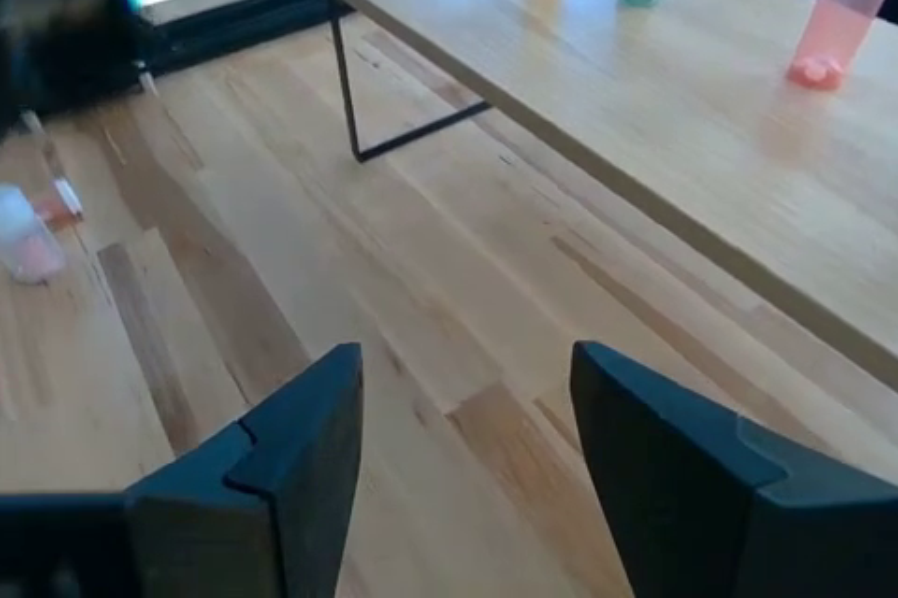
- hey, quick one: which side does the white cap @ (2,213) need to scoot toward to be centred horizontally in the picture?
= right
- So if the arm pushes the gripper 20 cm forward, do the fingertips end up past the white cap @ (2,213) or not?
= No
